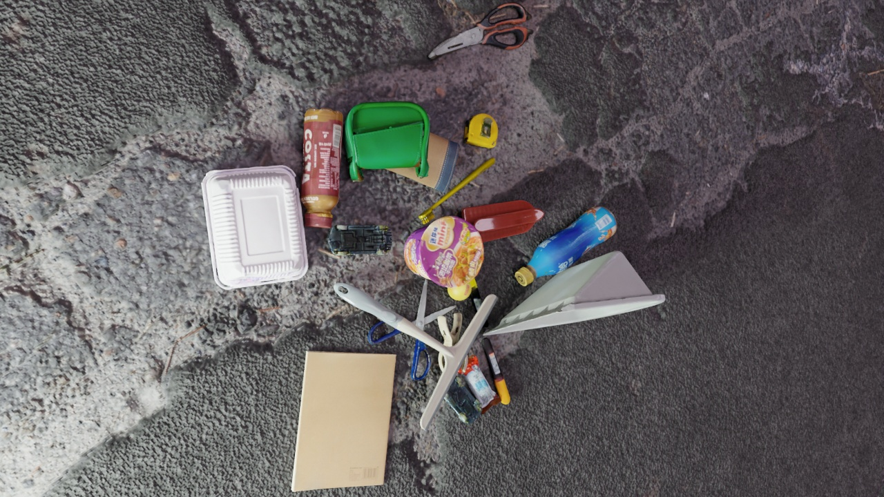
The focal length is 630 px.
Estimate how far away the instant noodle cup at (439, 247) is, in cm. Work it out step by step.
Edges: (403, 251), (484, 251)
Physical span: about 12.9 cm
Span in pixels = 484 - 403 = 81 px
Depth = focal length * physical span / span in pixels = 630 * 12.9 / 81 = 100.3 cm
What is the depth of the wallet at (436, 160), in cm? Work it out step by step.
Edges: (387, 169), (444, 193)
Physical span: about 10.1 cm
Span in pixels = sqrt((444 - 387)^2 + (193 - 169)^2) = 62 px
Depth = focal length * physical span / span in pixels = 630 * 10.1 / 62 = 102.6 cm
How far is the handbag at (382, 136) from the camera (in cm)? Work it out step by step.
Edges: (345, 141), (428, 141)
Physical span: about 12.9 cm
Span in pixels = 428 - 345 = 83 px
Depth = focal length * physical span / span in pixels = 630 * 12.9 / 83 = 97.9 cm
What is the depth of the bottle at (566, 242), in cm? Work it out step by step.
Edges: (517, 281), (613, 214)
Physical span: about 21.2 cm
Span in pixels = sqrt((613 - 517)^2 + (281 - 214)^2) = 117 px
Depth = focal length * physical span / span in pixels = 630 * 21.2 / 117 = 114.2 cm
